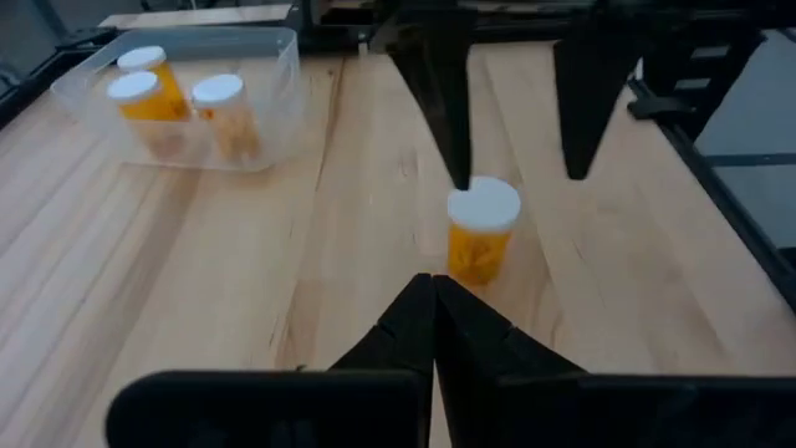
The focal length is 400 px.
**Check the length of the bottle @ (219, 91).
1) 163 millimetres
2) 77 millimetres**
2

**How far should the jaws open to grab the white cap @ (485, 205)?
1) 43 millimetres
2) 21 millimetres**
1

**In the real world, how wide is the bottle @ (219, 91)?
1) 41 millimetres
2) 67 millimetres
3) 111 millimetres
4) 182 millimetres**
1

